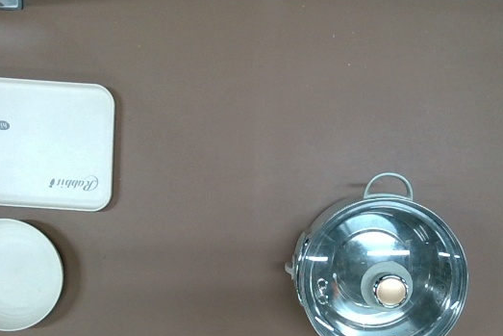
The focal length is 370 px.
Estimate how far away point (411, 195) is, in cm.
62.0
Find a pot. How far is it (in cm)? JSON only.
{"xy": [384, 280], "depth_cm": 48.6}
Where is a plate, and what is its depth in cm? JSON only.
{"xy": [22, 273], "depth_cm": 66.1}
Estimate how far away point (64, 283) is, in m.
0.668
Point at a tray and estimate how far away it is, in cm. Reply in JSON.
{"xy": [51, 142], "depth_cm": 64.8}
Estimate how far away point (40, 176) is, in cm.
65.2
